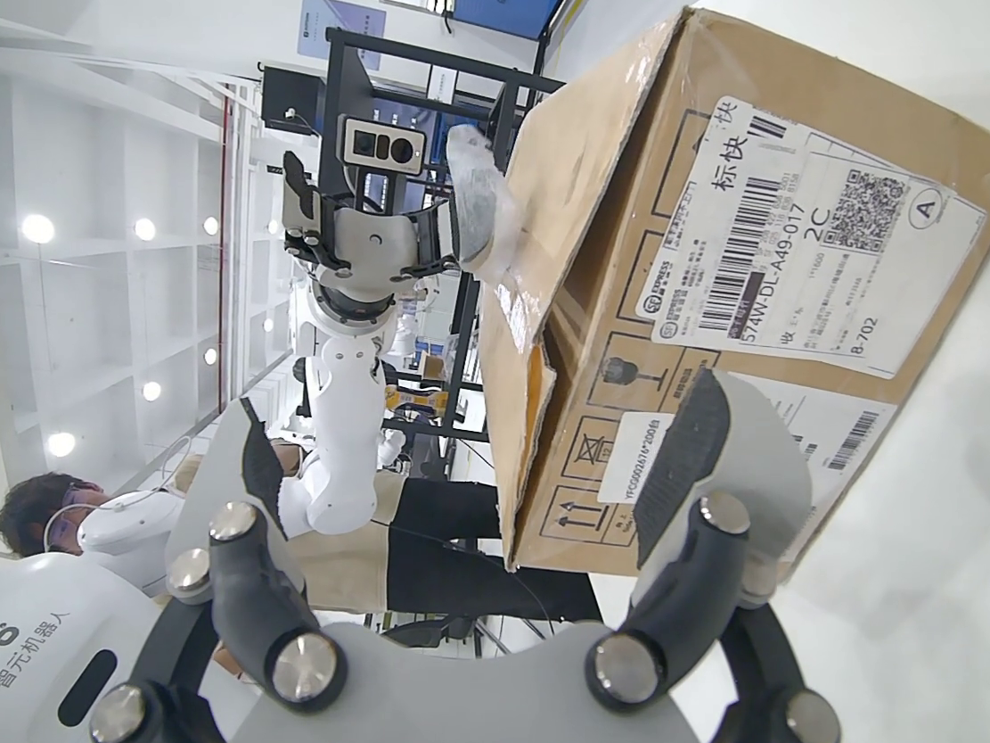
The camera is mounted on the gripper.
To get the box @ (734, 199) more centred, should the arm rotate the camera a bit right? yes
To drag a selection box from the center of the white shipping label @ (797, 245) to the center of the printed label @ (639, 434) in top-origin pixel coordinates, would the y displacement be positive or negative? positive
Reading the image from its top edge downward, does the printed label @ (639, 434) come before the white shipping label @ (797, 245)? no
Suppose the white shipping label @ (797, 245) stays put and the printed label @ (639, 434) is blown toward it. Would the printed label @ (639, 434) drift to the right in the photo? yes
